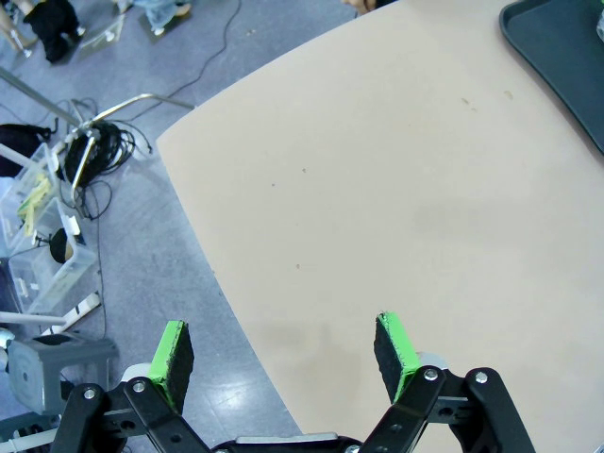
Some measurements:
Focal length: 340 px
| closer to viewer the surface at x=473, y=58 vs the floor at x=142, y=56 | The surface at x=473, y=58 |
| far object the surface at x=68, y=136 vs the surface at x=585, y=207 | The surface at x=68, y=136 |
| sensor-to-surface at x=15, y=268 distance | 1446 millimeters |
